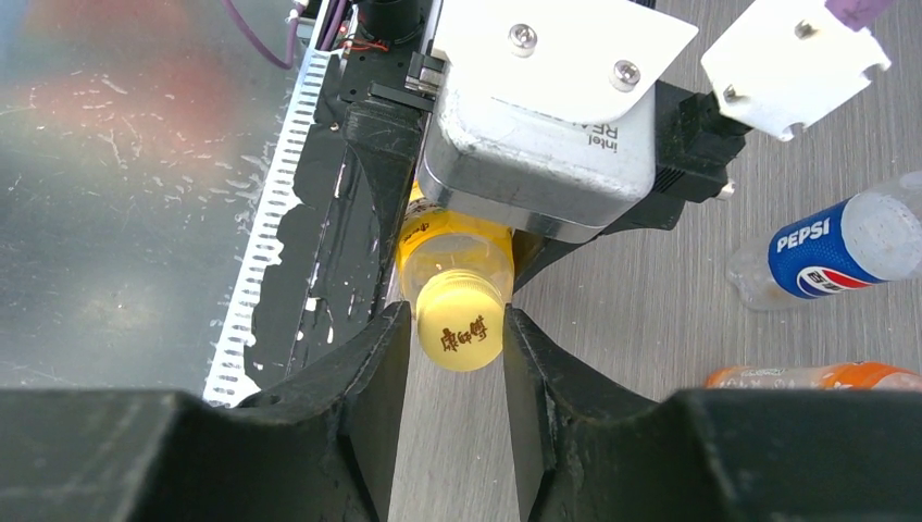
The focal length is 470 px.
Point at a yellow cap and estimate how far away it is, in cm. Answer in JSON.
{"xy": [459, 301], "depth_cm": 14.9}
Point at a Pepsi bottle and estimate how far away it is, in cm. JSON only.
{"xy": [849, 249], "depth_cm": 30.2}
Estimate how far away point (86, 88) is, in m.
0.47
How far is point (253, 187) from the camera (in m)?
0.45
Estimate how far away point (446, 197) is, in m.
0.09
